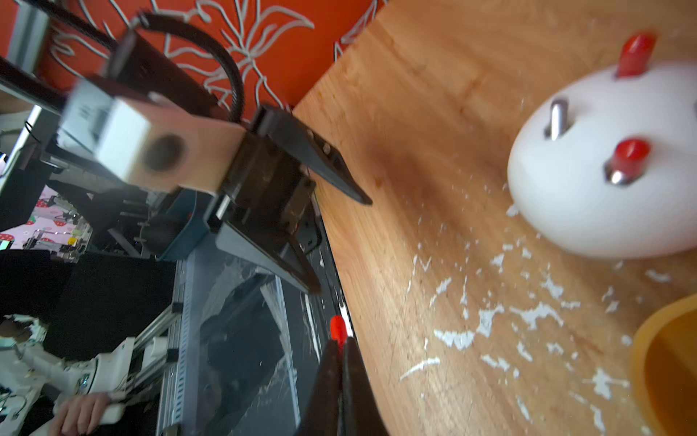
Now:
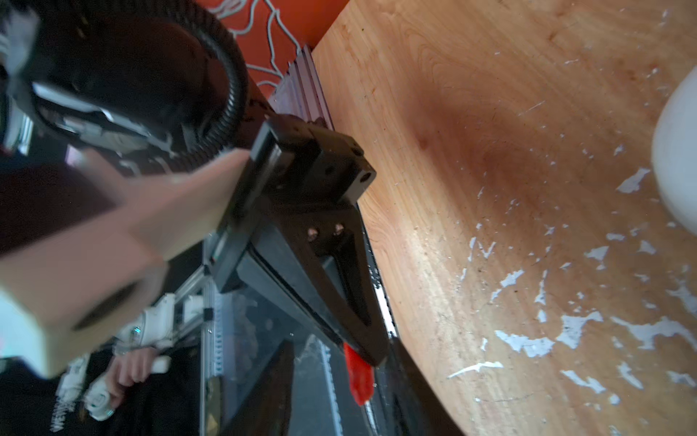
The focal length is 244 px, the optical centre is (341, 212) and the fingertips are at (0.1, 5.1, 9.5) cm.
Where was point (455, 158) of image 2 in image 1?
[401, 194]
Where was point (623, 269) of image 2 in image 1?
[514, 270]
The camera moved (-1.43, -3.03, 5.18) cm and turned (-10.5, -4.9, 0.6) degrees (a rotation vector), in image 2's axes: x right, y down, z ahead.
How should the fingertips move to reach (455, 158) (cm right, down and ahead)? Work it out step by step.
In image 1: (401, 194)
Lens distortion: small
Without the rotation = (401, 194) rotated by (10.5, 4.9, -0.6) degrees = (426, 146)
Shift in x = 426 − 455 = -29 px
Pixels from centre = 426 − 341 = 85 px
Depth = (focal length × move right − pixels from centre × move ahead) ÷ shift = (244 × (-1.43) − 85 × 5.18) ÷ (-29) = (-348.92 − 440.3) ÷ (-29) = -789.22 ÷ (-29) = 27.2 cm
Right of the camera ≈ 12.8 cm
Down from the camera ≈ -5.6 cm
Offset = (right, down, depth) − fingertips = (12.8, -5.6, 27.2) − (0.1, 5.1, 9.5) = (12.7, -10.7, 17.7) cm
Between the fingers? no
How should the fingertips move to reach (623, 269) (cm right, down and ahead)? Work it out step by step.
In image 1: (514, 270)
Lens distortion: small
Without the rotation = (514, 270) rotated by (10.5, 4.9, -0.6) degrees = (543, 225)
Shift in x = 543 − 623 = -80 px
Pixels from centre = 543 − 341 = 202 px
Depth = (focal length × move right − pixels from centre × move ahead) ÷ shift = (244 × (-1.43) − 202 × 5.18) ÷ (-80) = (-348.92 − 1046.36) ÷ (-80) = -1395.28 ÷ (-80) = 17.4 cm
Right of the camera ≈ 20.2 cm
Down from the camera ≈ 3.8 cm
Offset = (right, down, depth) − fingertips = (20.2, 3.8, 17.4) − (0.1, 5.1, 9.5) = (20.1, -1.3, 7.9) cm
Between the fingers? no
